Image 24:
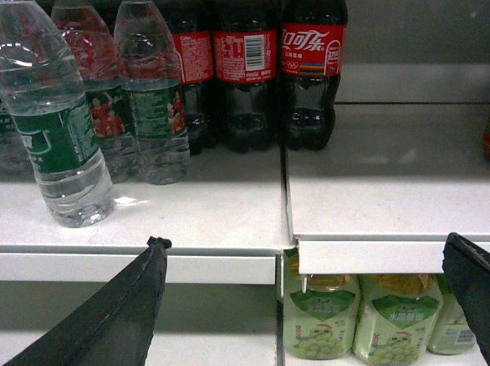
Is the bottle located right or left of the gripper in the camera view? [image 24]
left
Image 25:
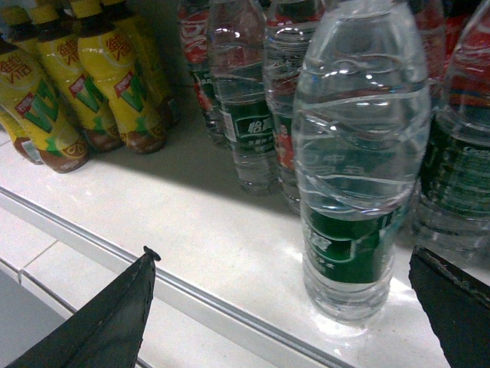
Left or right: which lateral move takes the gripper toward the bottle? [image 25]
right
